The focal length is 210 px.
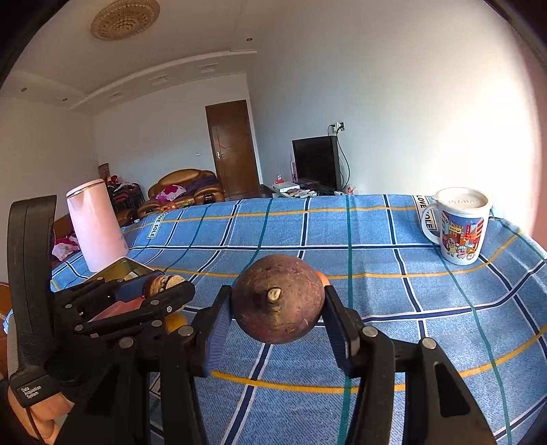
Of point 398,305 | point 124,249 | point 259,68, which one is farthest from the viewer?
point 259,68

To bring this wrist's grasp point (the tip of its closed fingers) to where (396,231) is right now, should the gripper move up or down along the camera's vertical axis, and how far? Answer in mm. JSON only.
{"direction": "up", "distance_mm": 44}

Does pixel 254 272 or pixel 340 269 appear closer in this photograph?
pixel 254 272

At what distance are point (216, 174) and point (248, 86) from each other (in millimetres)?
2055

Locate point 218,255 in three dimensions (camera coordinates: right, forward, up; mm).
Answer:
(-104, 372, -36)

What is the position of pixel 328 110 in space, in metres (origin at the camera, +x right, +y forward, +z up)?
(0.457, 1.555, 1.087)

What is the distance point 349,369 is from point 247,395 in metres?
0.123

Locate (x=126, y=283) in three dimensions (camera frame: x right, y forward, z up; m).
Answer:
(-0.132, 0.147, -0.042)

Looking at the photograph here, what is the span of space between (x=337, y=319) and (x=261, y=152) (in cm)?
435.7

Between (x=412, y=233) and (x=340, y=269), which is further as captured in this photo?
(x=412, y=233)

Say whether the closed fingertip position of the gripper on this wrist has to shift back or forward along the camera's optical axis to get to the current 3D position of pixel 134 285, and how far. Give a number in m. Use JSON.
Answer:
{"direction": "forward", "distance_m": 0.025}

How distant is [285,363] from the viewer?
163 millimetres

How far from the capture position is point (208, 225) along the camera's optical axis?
437mm

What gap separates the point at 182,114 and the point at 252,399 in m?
4.649

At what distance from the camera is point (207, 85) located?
3.402 metres

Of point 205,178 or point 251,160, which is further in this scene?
point 251,160

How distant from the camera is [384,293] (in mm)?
218

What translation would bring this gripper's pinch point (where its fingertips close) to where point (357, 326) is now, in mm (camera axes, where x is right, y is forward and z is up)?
(32, -54, 0)

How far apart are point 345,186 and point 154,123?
3.989 m

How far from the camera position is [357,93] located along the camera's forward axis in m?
1.161

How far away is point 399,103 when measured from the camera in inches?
34.70

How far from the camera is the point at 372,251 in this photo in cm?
30.7

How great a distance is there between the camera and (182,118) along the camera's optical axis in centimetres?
350.1

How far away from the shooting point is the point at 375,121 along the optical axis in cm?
112.5

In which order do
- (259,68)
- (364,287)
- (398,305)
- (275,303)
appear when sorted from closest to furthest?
(275,303) → (398,305) → (364,287) → (259,68)

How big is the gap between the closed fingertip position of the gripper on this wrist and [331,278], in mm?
154

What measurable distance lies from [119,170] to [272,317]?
15.922ft
